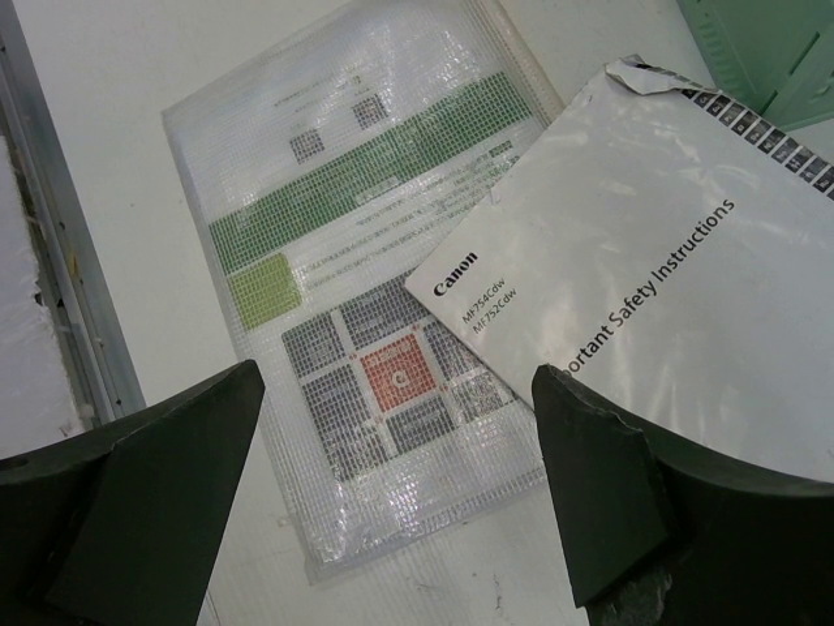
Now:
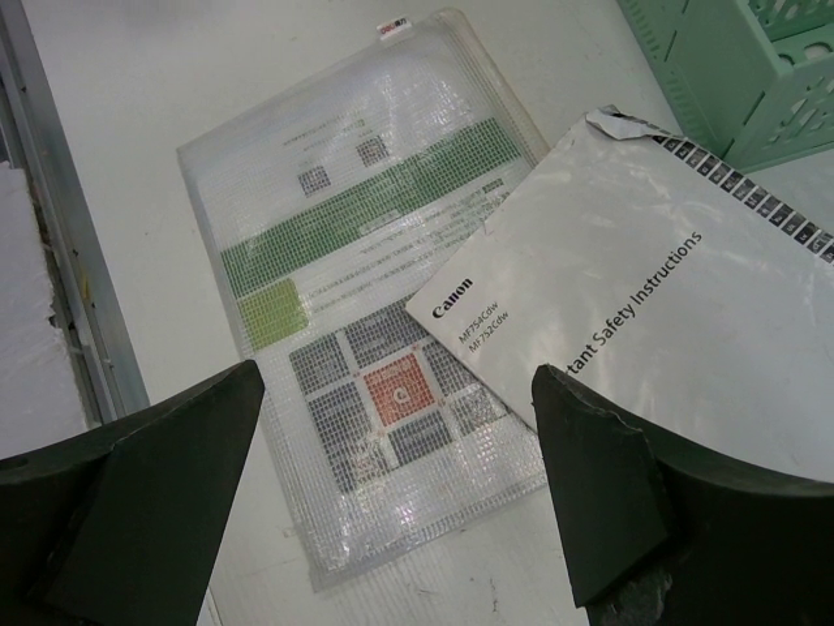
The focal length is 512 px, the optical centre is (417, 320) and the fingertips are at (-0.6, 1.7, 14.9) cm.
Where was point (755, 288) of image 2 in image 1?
[793, 263]
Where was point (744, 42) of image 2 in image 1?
out of view
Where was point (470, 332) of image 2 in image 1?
[475, 311]
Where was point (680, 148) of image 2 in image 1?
[713, 103]
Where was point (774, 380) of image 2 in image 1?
[812, 365]
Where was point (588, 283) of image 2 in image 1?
[605, 258]
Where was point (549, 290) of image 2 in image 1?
[561, 265]
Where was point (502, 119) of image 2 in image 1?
[512, 73]
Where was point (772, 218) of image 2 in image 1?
[816, 183]
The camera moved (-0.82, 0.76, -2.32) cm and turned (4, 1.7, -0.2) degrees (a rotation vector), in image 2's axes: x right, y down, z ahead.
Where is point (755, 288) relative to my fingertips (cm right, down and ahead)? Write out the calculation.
Same point in image 1: (793, 263)
Lens distortion: small, but the shift is too small to rely on once the turn is undone
Depth ≈ 27.1 cm
Right of the camera ≈ 18.1 cm
Down from the camera ≈ -1.7 cm
Offset = (right, down, depth) - fingertips = (18.1, -1.7, 27.1) - (-0.6, 1.7, 14.9) = (18.7, -3.4, 12.2) cm
Would closing now pinch that exact spot? no
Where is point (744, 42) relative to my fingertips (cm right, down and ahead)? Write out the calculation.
Same point in image 1: out of view, so can't triangulate
Depth ≈ 24.3 cm
Right of the camera ≈ 15.8 cm
Down from the camera ≈ -13.4 cm
Offset = (right, down, depth) - fingertips = (15.8, -13.4, 24.3) - (-0.6, 1.7, 14.9) = (16.4, -15.1, 9.4) cm
Would closing now pinch that exact spot? no
